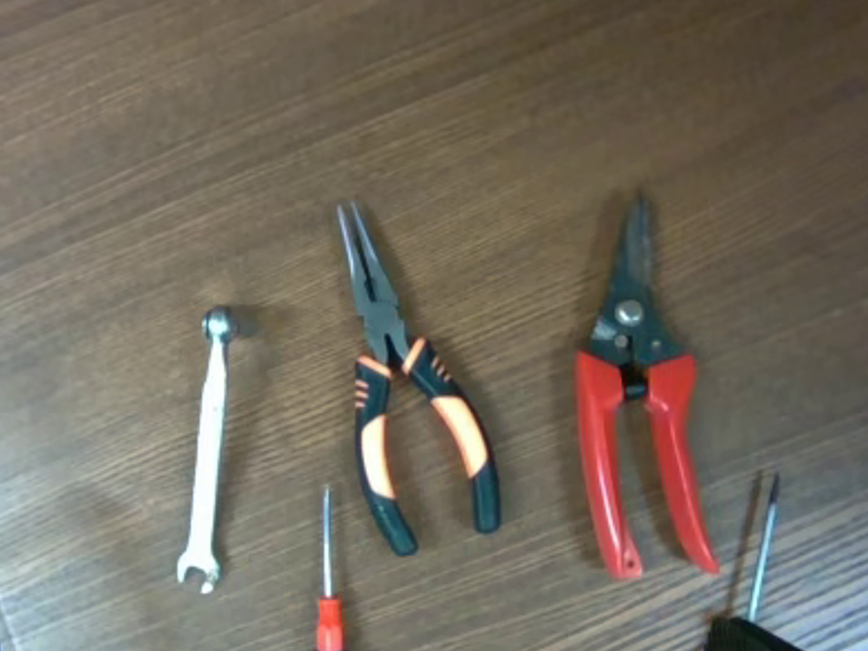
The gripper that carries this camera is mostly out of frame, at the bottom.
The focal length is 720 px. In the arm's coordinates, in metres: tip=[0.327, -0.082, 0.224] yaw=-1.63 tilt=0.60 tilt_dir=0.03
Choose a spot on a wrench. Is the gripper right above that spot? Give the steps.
Wrench: at (218, 327)
Spot straight below the gripper: (382, 548)
Offset right in the image ≈ -0.071 m
Offset up in the image ≈ 0.097 m
Image right, in the arm's axes = (cos(yaw), sin(yaw)) = (cos(-1.63), sin(-1.63)) = (-0.059, -0.998)
Image up, in the arm's axes = (-sin(yaw), cos(yaw)) = (0.998, -0.059)
Move = offset right · image right + offset up · image up = -0.071 · (-0.059, -0.998) + 0.097 · (0.998, -0.059) = (0.101, 0.065) m
New position = tip + move = (0.327, -0.082) + (0.101, 0.065) = (0.428, -0.017) m
Distance to move = √(0.101² + 0.065²) = 0.120 m
Lined up (within 0.02 m)? 0.120 ≥ 0.02, so no
